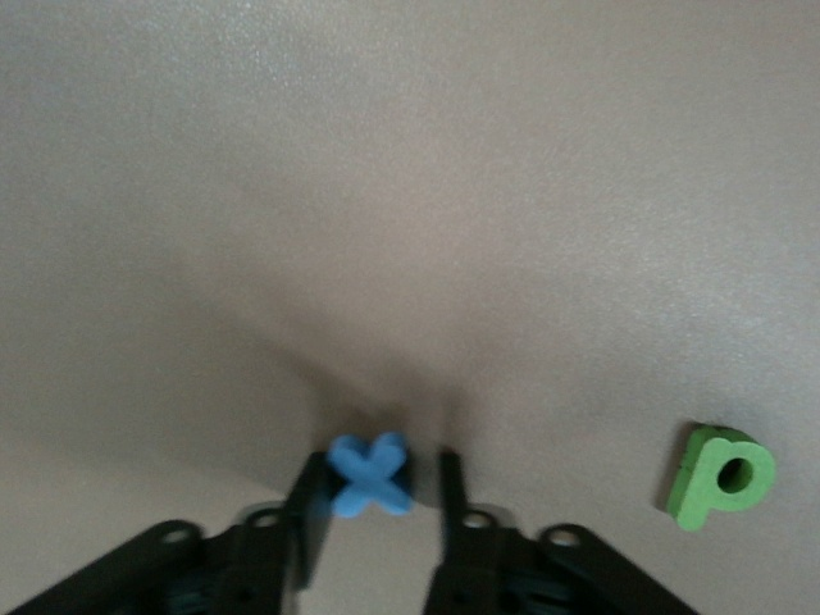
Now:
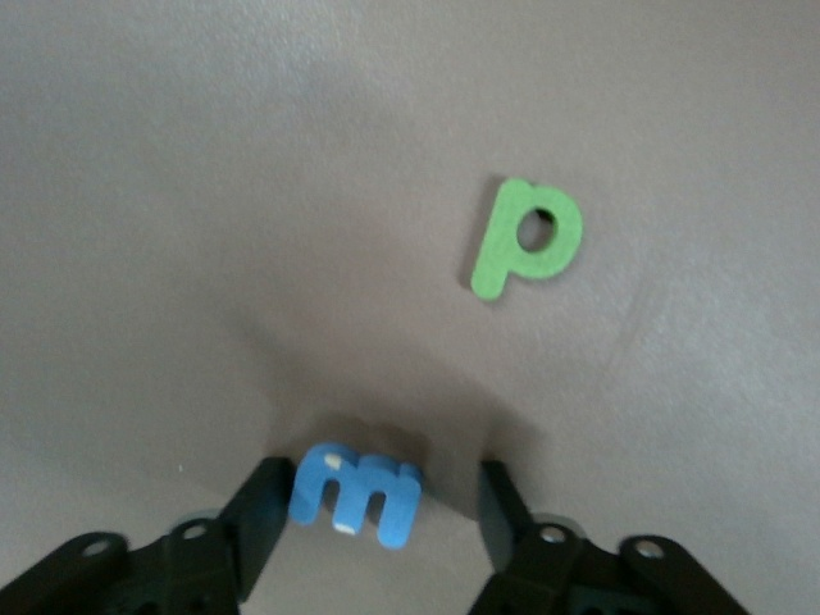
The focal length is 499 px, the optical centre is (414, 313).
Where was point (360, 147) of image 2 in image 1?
[569, 410]
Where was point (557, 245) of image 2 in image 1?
[753, 485]
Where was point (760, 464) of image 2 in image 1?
out of view
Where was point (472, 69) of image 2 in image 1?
[671, 339]
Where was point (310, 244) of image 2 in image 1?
[524, 489]
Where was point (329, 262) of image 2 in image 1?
[541, 501]
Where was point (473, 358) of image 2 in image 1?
[668, 565]
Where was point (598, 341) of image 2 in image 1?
[781, 545]
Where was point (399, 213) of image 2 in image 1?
[603, 459]
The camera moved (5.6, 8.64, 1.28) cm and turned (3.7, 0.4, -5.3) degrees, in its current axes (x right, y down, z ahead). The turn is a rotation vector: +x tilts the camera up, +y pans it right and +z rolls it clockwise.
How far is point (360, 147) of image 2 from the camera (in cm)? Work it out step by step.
In image 1: (569, 410)
Lens distortion: small
Without the rotation = (569, 410) rotated by (-3.7, -0.4, 5.3) degrees = (556, 458)
Shift in y = 458 - 147 = 311 px
Pixels from centre = 458 - 313 = 145 px
Depth = (focal length * move down - pixels from centre * move ahead) / shift = (499 * 8.64 - 145 * 1.28) / 311 = (4311.36 - 185.6) / 311 = 4125.76 / 311 = 13.3 cm
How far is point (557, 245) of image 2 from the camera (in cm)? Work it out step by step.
In image 1: (753, 485)
Lens distortion: small
Without the rotation = (753, 485) rotated by (-3.7, -0.4, 5.3) degrees = (738, 552)
Shift in y = 552 - 245 = 307 px
Pixels from centre = 552 - 313 = 239 px
Depth = (focal length * move down - pixels from centre * move ahead) / shift = (499 * 8.64 - 239 * 1.28) / 307 = (4311.36 - 305.92) / 307 = 4005.44 / 307 = 13.0 cm
